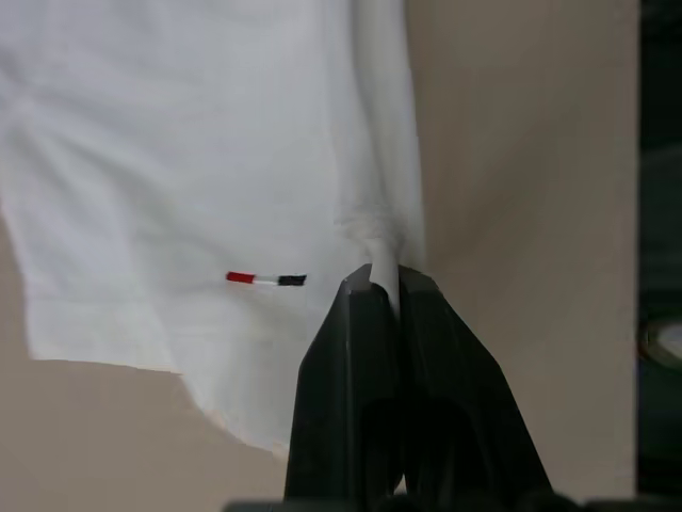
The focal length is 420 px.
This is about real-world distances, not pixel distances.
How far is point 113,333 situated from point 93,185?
2.51 inches

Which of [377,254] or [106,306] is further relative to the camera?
[106,306]

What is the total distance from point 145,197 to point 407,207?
4.44 inches

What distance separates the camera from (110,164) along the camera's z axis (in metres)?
0.176

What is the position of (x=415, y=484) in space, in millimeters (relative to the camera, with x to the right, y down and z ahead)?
(12, 36, 66)

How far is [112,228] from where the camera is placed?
17.4 cm

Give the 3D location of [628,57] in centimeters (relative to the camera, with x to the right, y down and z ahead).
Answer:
(10.5, -7.3, 15.1)

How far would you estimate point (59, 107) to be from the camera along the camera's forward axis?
181mm

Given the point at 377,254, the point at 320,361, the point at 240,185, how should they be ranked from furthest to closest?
the point at 240,185 > the point at 377,254 > the point at 320,361

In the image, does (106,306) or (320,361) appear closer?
(320,361)

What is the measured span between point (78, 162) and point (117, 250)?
4.3cm

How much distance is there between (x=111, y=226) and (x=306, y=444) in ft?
0.503

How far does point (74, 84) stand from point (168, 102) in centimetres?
4.8

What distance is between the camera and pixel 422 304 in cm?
7.2

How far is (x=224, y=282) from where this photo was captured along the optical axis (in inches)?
6.09

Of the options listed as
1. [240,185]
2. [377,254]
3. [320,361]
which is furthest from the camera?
[240,185]

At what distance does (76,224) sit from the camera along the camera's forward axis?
0.179 m

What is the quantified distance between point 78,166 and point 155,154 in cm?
3.7

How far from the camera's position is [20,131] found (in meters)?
0.184

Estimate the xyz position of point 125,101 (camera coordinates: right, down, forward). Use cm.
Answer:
(-9.2, -6.7, 17.7)

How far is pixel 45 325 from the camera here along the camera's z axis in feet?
0.610

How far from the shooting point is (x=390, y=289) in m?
0.078

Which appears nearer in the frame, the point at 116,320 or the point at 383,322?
the point at 383,322
